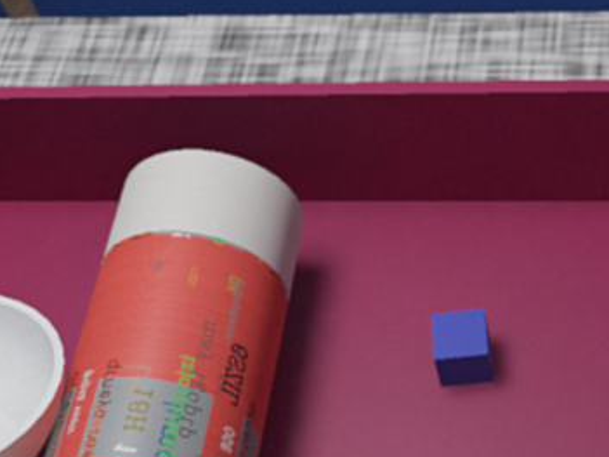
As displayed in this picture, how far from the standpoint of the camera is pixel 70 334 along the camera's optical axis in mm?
631

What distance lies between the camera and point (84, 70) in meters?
0.735

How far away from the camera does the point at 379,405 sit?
576mm

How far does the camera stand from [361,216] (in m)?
0.637

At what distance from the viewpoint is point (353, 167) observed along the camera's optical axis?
623mm

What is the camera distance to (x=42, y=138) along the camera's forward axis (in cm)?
64.3

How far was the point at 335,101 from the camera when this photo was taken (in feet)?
1.935

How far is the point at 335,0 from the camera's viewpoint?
5.595ft

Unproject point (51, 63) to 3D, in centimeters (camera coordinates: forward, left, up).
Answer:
(74.3, 12.8, 8.4)

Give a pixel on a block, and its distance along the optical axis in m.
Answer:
(462, 348), 0.559 m
